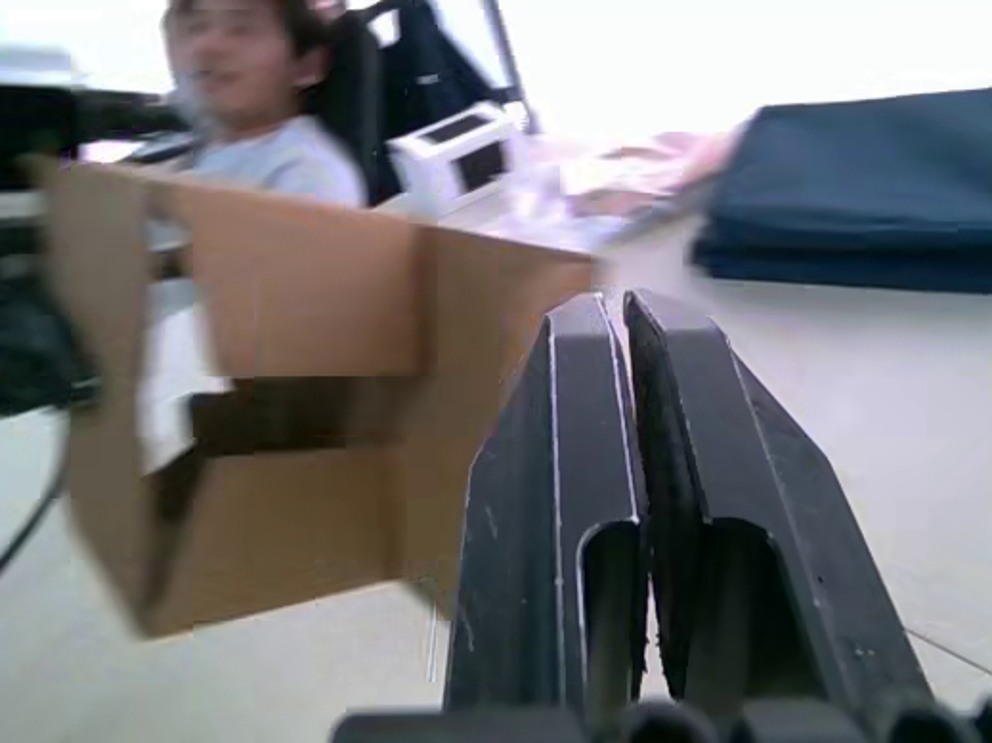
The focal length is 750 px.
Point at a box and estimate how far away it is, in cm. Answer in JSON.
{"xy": [371, 333], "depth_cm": 15.8}
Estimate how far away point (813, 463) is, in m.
0.066
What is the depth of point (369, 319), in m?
0.158
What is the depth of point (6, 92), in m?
0.216
